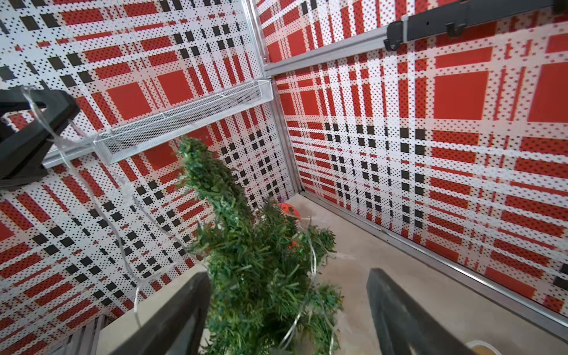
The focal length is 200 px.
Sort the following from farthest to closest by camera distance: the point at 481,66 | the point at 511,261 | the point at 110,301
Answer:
the point at 110,301 → the point at 511,261 → the point at 481,66

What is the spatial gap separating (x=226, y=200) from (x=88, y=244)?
0.595 m

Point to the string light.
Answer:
(121, 237)

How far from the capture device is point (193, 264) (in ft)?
2.316

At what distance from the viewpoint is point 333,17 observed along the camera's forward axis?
424 millimetres

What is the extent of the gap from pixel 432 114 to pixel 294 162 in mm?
525

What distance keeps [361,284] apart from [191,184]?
447 mm

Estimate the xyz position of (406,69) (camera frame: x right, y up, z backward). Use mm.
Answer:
(222, 181, -368)

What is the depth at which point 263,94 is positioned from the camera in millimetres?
611

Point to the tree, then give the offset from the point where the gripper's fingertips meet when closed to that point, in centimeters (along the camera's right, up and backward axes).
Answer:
(255, 270), offset (-3.2, -4.4, -11.4)

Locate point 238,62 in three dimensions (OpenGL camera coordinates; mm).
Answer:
(-151, 334, -638)

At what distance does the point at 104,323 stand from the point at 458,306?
0.880m

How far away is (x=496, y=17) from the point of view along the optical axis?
23.1 centimetres

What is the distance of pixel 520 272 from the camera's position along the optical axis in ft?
1.257

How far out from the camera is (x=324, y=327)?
0.231 m

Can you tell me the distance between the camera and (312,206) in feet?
2.442

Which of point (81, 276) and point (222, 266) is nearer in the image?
point (222, 266)

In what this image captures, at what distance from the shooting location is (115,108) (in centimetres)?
49.6

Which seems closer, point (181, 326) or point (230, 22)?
point (181, 326)
